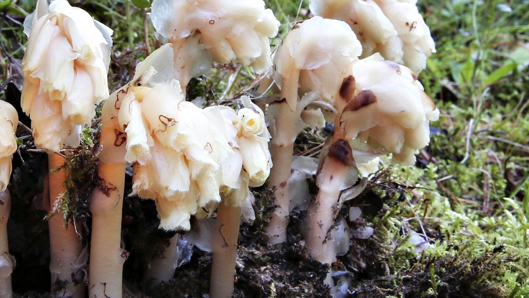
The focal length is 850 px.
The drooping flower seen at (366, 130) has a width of one inch.
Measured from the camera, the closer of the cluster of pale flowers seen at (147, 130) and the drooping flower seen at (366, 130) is the cluster of pale flowers.
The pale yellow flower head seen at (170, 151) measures one inch across.
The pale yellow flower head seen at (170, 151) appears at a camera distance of eight inches.
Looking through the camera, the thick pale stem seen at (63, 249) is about nine inches away.
